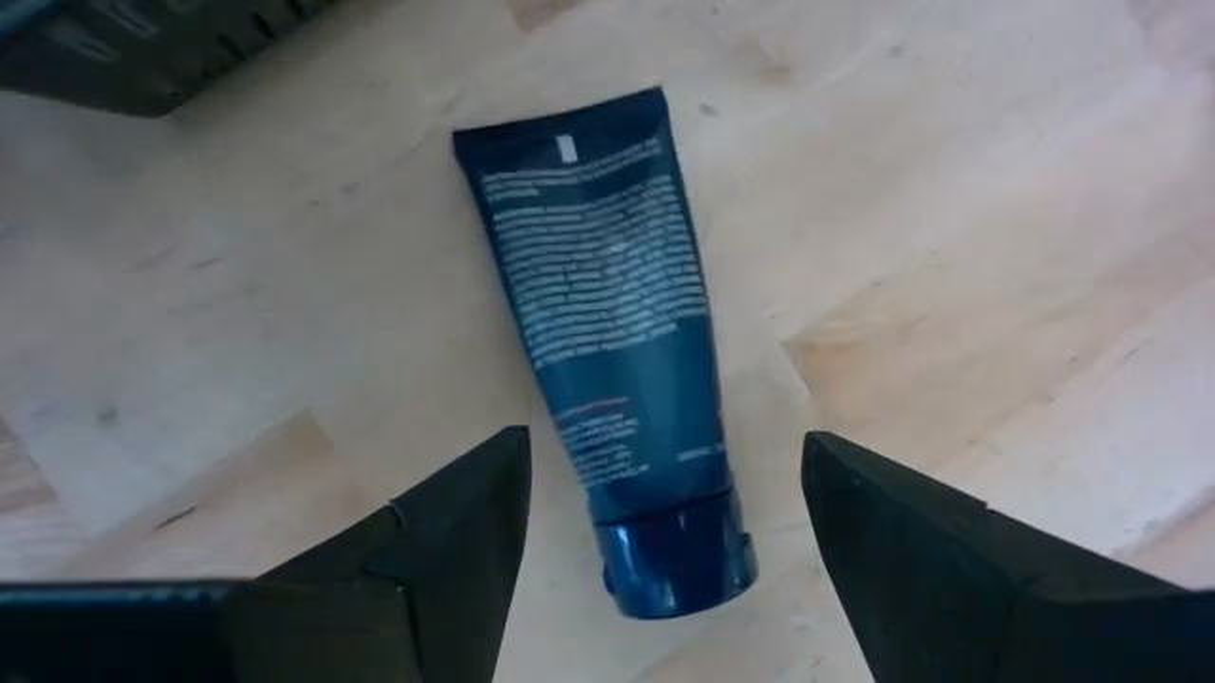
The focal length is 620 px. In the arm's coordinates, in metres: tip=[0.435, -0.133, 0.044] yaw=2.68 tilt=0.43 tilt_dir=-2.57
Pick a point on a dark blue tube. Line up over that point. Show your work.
Dark blue tube: at (598, 380)
Spot straight below the gripper: (669, 455)
Gap right in the picture ≈ -0.011 m
Gap up in the picture ≈ 0.013 m
Picture right, in the arm's axes = (cos(yaw), sin(yaw)) = (cos(2.68), sin(2.68)) = (-0.895, 0.445)
Picture up, in the arm's axes = (-sin(yaw), cos(yaw)) = (-0.445, -0.895)
Move = gap right × picture right + gap up × picture up = -0.011 × (-0.895, 0.445) + 0.013 × (-0.445, -0.895) = (0.004, -0.017) m
New position = tip + move = (0.435, -0.133) + (0.004, -0.017) = (0.439, -0.150) m
Distance to move = √(0.004² + (-0.017)²) = 0.017 m
Already lined up (within 0.02 m)? 0.017 < 0.02, so yes
